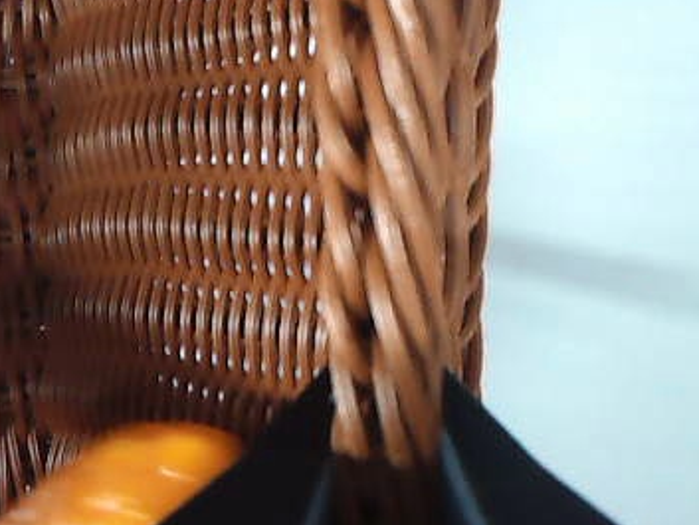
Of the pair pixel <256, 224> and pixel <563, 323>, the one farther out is pixel <563, 323>.
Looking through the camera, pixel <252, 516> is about 3.4 inches away.
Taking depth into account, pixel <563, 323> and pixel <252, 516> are 7.7 inches apart.
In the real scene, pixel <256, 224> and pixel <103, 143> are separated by 2.3 inches, point to point.
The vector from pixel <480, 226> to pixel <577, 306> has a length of 5.7 inches.
